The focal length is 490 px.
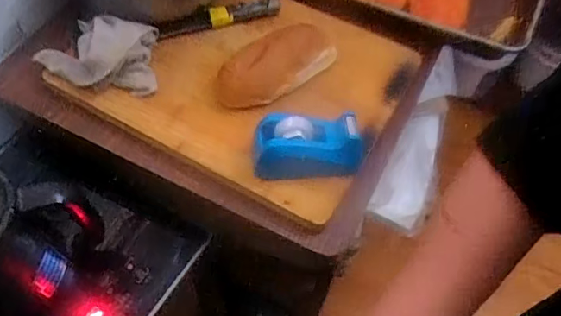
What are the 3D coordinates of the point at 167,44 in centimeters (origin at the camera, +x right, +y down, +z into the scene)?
(-14.2, -14.2, 61.8)

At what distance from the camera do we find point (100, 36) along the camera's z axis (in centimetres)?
56.5

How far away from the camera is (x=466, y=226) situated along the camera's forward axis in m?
0.352

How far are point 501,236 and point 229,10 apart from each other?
1.465 ft

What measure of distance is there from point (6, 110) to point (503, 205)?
23.93 inches

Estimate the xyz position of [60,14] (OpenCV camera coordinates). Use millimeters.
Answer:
(-275, -180, 618)

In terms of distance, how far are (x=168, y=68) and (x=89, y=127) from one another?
0.388 ft

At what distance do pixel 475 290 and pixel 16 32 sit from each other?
0.620m

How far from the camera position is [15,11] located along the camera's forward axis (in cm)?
62.8

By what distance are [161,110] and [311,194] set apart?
202mm

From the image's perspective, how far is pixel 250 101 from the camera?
591 millimetres

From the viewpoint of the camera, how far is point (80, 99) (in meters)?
0.582

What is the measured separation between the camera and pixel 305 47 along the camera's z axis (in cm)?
58.2

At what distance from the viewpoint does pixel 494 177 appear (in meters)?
0.353

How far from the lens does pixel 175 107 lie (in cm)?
58.3

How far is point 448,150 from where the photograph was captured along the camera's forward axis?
3.678 feet

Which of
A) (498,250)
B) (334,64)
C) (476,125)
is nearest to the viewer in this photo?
(498,250)

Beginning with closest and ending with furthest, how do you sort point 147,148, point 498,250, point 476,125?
point 498,250 < point 147,148 < point 476,125

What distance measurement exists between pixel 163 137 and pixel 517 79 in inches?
47.98

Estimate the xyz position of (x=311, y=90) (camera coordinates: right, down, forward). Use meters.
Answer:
(0.038, -0.083, 0.607)

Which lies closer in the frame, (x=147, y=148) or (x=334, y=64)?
(x=147, y=148)

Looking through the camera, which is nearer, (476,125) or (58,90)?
(58,90)

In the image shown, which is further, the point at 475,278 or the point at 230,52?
the point at 230,52
